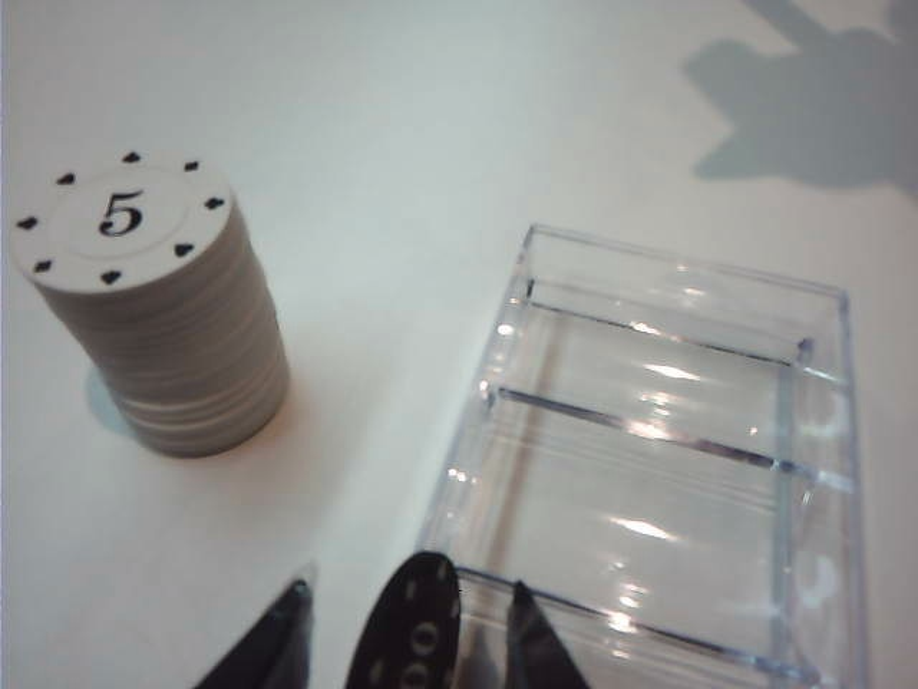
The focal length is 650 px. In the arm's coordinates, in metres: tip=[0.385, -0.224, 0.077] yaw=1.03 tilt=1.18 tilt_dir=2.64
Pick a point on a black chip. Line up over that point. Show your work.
Black chip: at (412, 638)
Going straight down, the gripper lands at: (411, 616)
Gap right in the image ≈ 0.000 m
Gap up in the image ≈ -0.004 m
Image right, in the arm's axes = (cos(yaw), sin(yaw)) = (cos(1.03), sin(1.03)) = (0.515, 0.857)
Image up, in the arm's axes = (-sin(yaw), cos(yaw)) = (-0.857, 0.515)
Move = gap right × image right + gap up × image up = 0.000 × (0.515, 0.857) + (-0.004) × (-0.857, 0.515) = (0.003, -0.002) m
New position = tip + move = (0.385, -0.224) + (0.003, -0.002) = (0.388, -0.226) m
Length of the move = √(0.003² + (-0.002)²) = 0.004 m
Lined up to begin with (within 0.02 m)? 0.004 < 0.02, so yes
